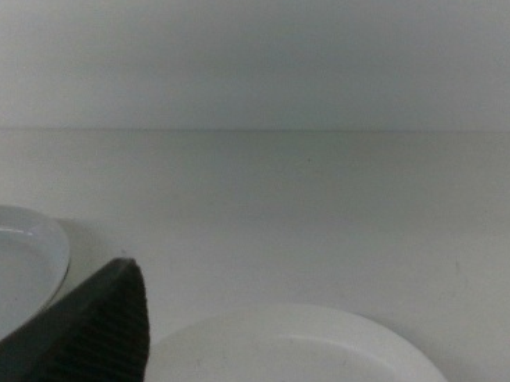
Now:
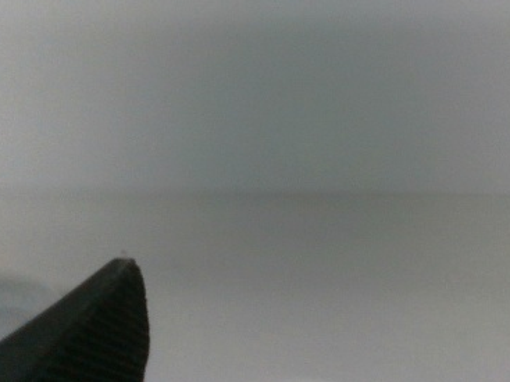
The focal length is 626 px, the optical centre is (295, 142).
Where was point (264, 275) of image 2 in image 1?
[268, 209]
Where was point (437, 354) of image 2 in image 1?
[440, 282]
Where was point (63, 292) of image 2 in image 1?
[68, 226]
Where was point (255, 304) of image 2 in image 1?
[259, 237]
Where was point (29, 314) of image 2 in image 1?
[36, 247]
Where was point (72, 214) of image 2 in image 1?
[76, 152]
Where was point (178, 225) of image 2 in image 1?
[182, 163]
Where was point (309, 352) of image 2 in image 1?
[313, 281]
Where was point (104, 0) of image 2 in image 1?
out of view
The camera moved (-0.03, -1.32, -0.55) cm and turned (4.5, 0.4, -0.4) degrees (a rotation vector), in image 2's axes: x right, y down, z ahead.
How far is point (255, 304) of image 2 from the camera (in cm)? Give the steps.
In image 1: (259, 237)
Lens distortion: small
Without the rotation = (259, 237) rotated by (-4.5, -0.4, 0.4) degrees = (253, 288)
Parallax in y = 288 − 304 = -16 px
Pixels from centre = 288 − 142 = 146 px
Depth = (focal length × move down − pixels from centre × move ahead) ÷ parallax = (626 × (-1.32) − 146 × (-0.55)) ÷ (-16) = (-826.32 − (-80.3)) ÷ (-16) = -746.02 ÷ (-16) = 46.6 cm
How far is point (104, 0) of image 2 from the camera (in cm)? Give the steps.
In image 1: out of view, so can't triangulate
Depth ≈ 62.5 cm
